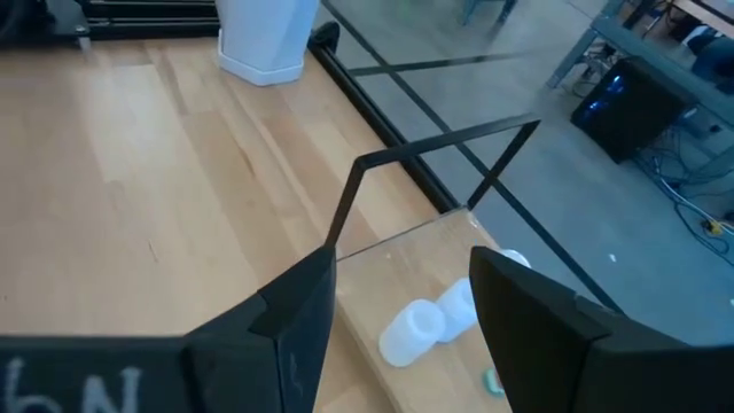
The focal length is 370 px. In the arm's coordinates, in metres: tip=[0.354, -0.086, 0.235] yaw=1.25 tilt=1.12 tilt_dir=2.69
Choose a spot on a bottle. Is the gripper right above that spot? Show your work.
Bottle: pixel (408, 337)
Where the gripper would land: below the picture
Offset right in the picture: about 0.061 m
Offset up in the picture: about 0.048 m
Picture right, in the arm's axes = (cos(yaw), sin(yaw)) = (cos(1.25), sin(1.25)) = (0.315, 0.949)
Picture up, in the arm's axes = (-sin(yaw), cos(yaw)) = (-0.949, 0.315)
Move = offset right * picture right + offset up * picture up = 0.061 * (0.315, 0.949) + 0.048 * (-0.949, 0.315) = (-0.026, 0.073) m
Goal = tip + move = (0.354, -0.086) + (-0.026, 0.073) = (0.328, -0.013) m
Length of the move = sqrt((-0.026)^2 + 0.073^2) = 0.077 m
Lined up (within 0.02 m)? 0.077 >= 0.02, so no
